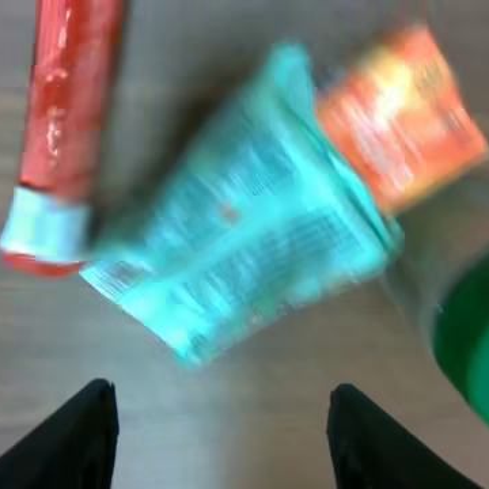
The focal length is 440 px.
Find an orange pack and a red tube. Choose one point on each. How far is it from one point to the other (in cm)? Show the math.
Orange pack: pixel (401, 129), depth ≈ 15.1 cm
Red tube: pixel (42, 242), depth ≈ 16.2 cm
Offset in the image plane ≈ 13.3 cm
Depth offset = 16.2 − 15.1 = 1.1 cm
Total distance = √(offset in the image plane² + depth offset²) = √(13.3² + 1.1²) = 13.3 cm
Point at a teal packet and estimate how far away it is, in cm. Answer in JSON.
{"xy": [260, 231], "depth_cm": 14.9}
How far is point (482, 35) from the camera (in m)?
0.167
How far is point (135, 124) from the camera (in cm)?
17.2
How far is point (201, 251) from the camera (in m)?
0.161
